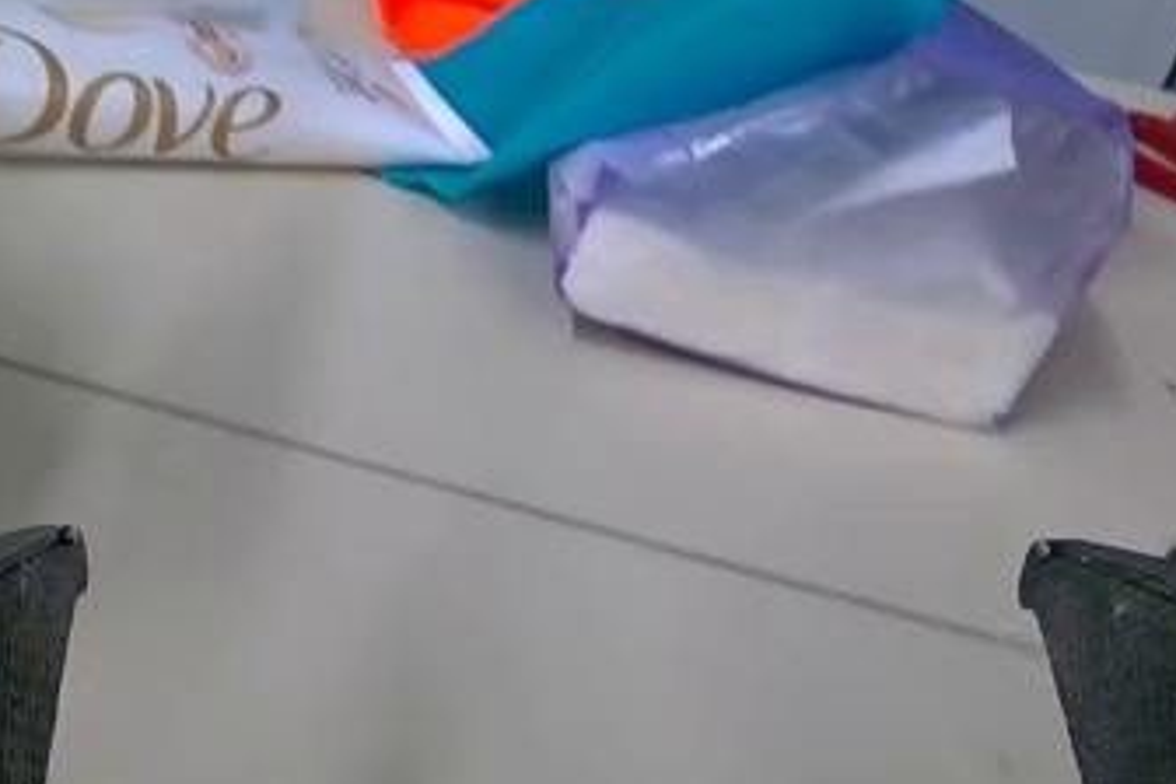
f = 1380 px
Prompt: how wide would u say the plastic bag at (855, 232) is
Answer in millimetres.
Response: 63

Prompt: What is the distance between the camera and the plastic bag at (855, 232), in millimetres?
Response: 257

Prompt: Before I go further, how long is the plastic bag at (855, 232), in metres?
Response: 0.089

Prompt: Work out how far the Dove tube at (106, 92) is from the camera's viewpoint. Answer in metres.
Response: 0.300

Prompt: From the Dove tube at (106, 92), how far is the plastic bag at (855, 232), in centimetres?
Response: 16.1

